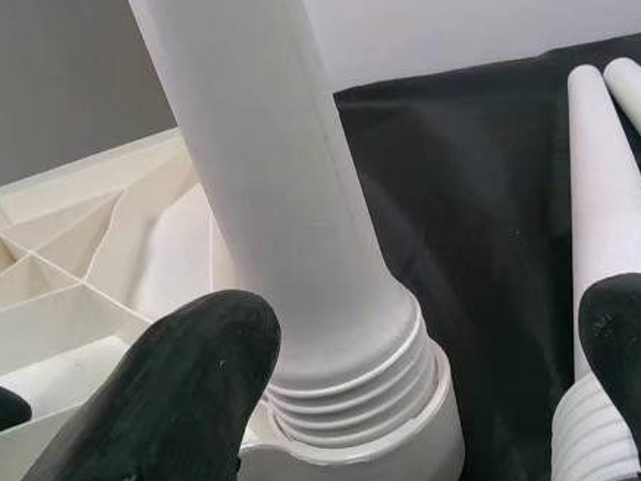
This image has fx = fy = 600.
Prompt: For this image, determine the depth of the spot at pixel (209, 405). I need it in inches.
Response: 2.9 inches.

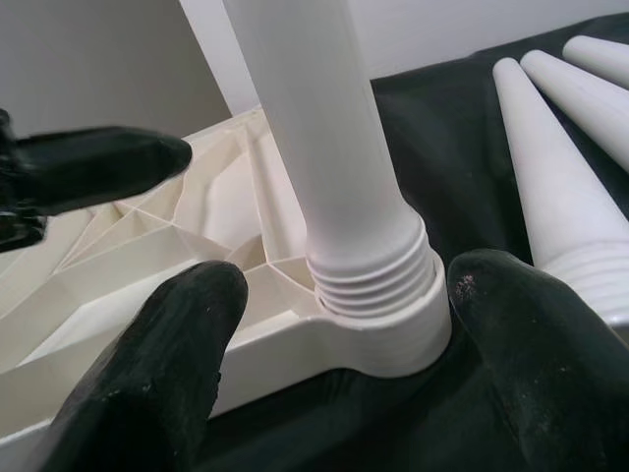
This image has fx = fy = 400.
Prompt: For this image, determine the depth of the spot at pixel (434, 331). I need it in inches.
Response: 5.5 inches.

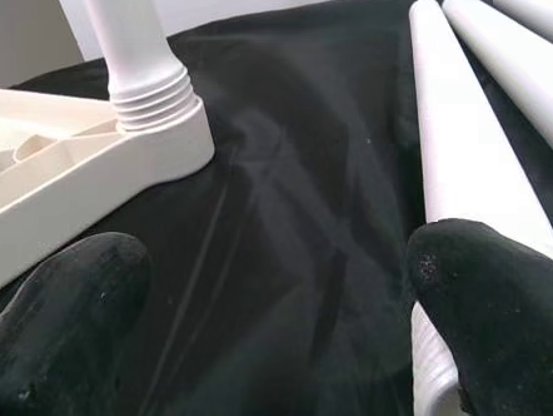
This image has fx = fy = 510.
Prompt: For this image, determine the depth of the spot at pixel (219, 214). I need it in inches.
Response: 9.3 inches.

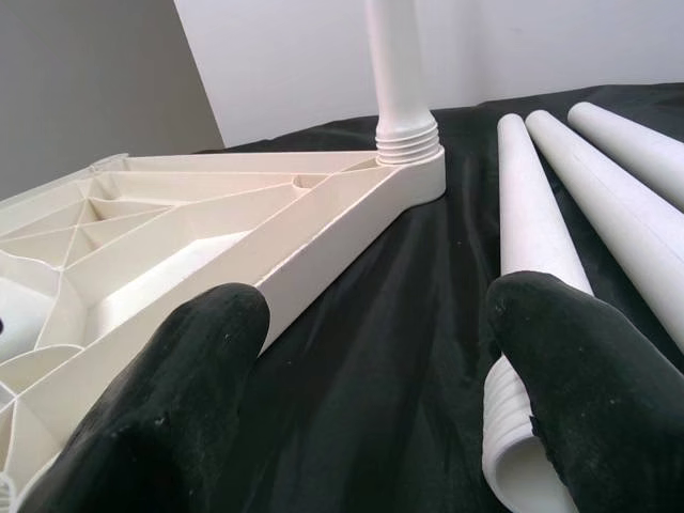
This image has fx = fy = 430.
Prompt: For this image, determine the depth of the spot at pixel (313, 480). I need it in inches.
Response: 4.9 inches.

